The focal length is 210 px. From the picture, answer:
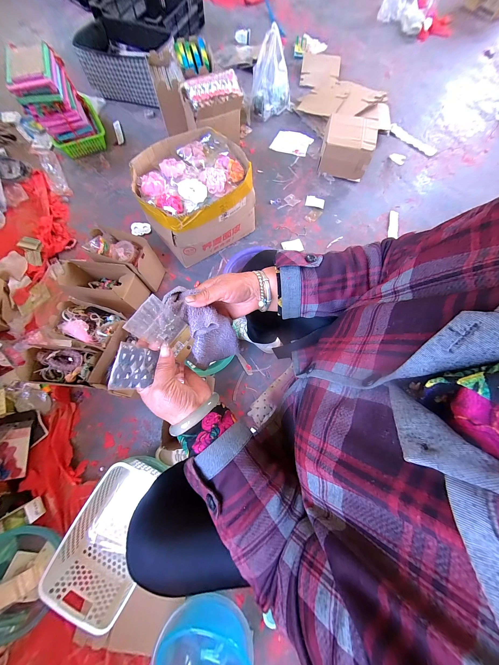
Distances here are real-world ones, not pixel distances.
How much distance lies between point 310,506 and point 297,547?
0.128 feet

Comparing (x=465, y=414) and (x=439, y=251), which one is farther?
(x=439, y=251)

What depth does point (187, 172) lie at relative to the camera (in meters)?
0.729

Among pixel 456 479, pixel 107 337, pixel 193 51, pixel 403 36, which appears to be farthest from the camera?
pixel 403 36

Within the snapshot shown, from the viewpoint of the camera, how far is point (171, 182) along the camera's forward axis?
0.723 m

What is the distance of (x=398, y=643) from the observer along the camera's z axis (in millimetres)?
109

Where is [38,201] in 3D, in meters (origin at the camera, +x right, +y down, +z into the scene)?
(-0.985, -0.613, 0.991)

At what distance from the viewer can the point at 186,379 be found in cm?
30.0

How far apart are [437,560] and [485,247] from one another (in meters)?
0.221

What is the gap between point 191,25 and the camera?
4.958 ft

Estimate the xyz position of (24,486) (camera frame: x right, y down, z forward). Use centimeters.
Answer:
(-67.7, 46.4, 63.8)

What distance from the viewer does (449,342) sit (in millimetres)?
136

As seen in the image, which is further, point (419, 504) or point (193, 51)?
point (193, 51)

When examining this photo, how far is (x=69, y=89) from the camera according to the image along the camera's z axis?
39.16 inches

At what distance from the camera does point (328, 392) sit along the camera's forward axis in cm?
23.3

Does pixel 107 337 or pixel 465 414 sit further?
pixel 107 337

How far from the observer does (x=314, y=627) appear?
0.535 feet

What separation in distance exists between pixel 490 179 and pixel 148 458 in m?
2.104

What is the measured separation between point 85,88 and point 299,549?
241.1 centimetres

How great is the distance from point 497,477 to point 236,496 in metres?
0.227

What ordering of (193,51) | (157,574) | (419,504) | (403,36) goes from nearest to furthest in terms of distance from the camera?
1. (419,504)
2. (157,574)
3. (193,51)
4. (403,36)

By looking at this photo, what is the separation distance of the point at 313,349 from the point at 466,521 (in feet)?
0.862

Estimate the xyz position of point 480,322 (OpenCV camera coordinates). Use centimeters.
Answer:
(13.8, -0.6, 12.7)
